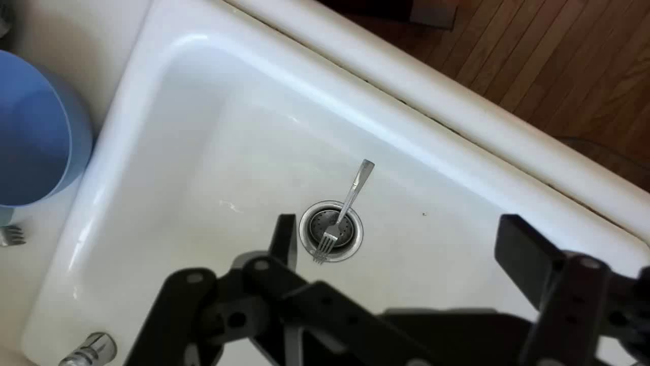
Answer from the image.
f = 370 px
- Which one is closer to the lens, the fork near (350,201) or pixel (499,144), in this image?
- Pixel (499,144)
